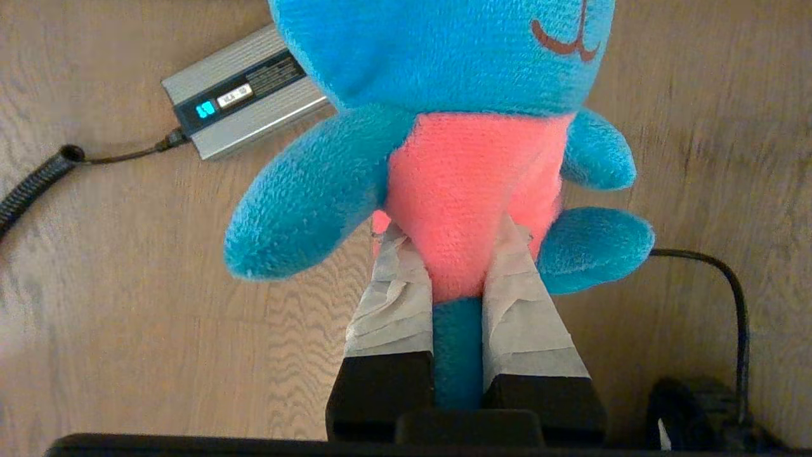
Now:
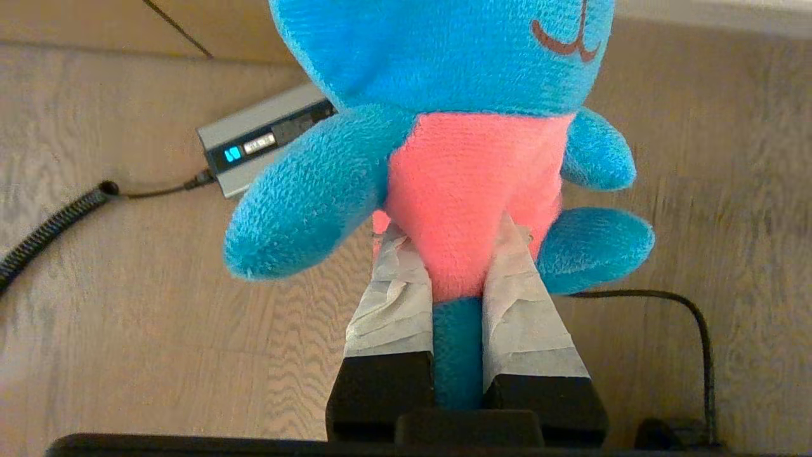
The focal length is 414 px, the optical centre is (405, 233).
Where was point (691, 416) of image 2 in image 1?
[711, 374]
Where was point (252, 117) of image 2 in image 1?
[223, 64]
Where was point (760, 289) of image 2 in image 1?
[798, 241]
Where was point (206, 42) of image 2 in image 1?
out of view
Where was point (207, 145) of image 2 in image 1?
[175, 99]
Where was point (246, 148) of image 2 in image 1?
[220, 102]
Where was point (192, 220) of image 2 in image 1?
[171, 184]
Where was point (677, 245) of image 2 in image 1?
[710, 195]
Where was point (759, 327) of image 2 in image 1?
[792, 281]
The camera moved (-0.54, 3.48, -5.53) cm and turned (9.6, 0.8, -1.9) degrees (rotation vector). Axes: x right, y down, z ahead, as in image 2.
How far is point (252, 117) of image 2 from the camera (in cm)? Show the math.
Same point in image 1: (223, 64)
Lens distortion: small
With the camera's turn undone = (223, 64) rotated by (-9.6, -0.8, 1.9) degrees = (230, 134)
Disparity in x = 230 - 252 = -22 px
Pixels from centre = 230 - 405 = -175 px
Depth = (focal length · move right - pixels from centre · move ahead) / disparity = (414 · (-0.54) - (-175) · (-5.53)) / (-22) = (-223.56 - 967.75) / (-22) = -1191.31 / (-22) = 54.2 cm
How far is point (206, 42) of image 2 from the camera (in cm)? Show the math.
Same point in image 1: out of view, so can't triangulate
Depth ≈ 52.7 cm
